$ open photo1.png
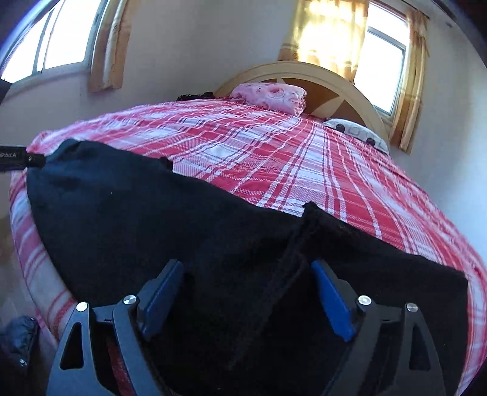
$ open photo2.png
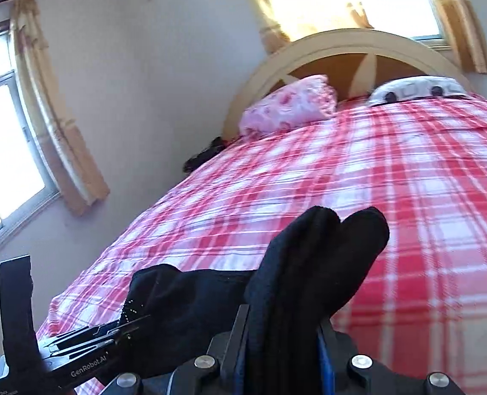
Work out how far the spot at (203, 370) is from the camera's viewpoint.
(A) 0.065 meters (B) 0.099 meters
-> A
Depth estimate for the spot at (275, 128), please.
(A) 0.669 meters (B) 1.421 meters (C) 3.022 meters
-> B
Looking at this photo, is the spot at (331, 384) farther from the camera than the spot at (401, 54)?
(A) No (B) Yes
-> A
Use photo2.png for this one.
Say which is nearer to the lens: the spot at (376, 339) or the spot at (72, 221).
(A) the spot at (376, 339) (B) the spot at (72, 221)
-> A
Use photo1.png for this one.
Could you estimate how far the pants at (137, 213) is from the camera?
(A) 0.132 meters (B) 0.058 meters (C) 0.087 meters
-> A
